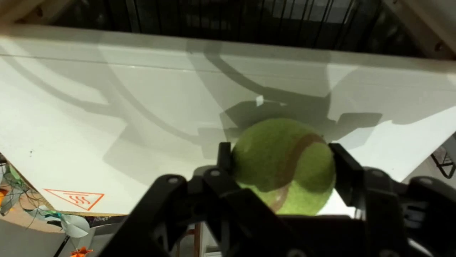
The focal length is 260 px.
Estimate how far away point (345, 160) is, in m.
0.139
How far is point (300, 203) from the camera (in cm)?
13.7
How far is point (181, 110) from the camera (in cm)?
16.8
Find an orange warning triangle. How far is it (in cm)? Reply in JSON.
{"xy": [78, 200], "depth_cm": 25.7}
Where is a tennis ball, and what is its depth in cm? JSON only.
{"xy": [283, 167], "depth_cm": 13.6}
